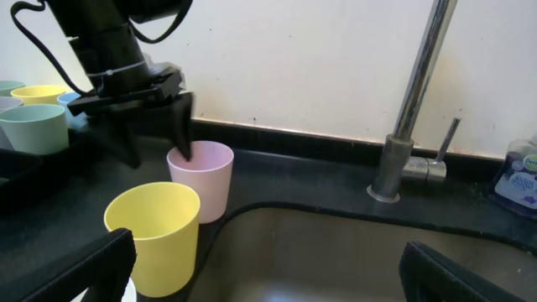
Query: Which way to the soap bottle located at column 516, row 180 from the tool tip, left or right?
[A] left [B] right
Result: [B]
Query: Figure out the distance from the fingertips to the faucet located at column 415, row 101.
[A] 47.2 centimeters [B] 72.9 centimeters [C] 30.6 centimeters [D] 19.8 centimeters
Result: [C]
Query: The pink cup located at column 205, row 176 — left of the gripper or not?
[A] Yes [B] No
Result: [A]
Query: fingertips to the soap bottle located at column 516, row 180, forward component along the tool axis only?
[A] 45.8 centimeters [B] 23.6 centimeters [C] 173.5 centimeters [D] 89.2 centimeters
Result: [B]
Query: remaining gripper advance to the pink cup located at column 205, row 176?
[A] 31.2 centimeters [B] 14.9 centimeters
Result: [B]
